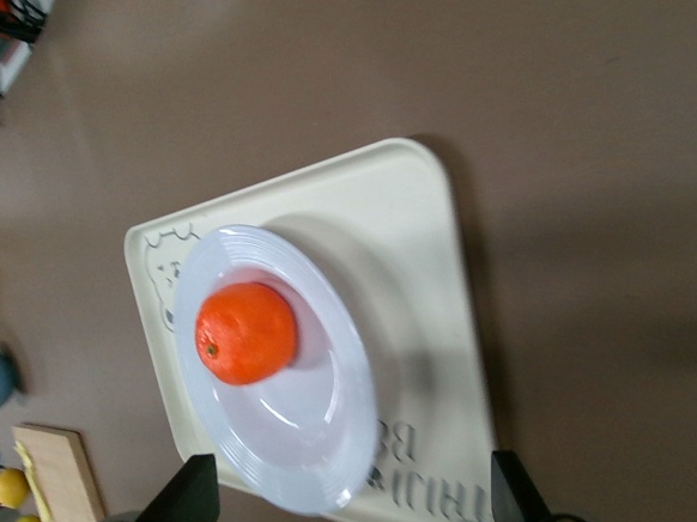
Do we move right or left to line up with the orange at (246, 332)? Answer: Hmm, left.
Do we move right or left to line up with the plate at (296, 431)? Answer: Hmm, left.
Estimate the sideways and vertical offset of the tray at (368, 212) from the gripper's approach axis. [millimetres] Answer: Go 1 mm right and 92 mm up.
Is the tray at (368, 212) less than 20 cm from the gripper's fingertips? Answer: yes
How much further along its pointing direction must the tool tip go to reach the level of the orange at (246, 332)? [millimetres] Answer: The orange at (246, 332) is 146 mm ahead.
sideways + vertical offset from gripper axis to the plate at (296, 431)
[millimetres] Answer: Shift 61 mm left and 83 mm down.
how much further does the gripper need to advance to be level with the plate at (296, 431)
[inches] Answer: 8.3 in more.
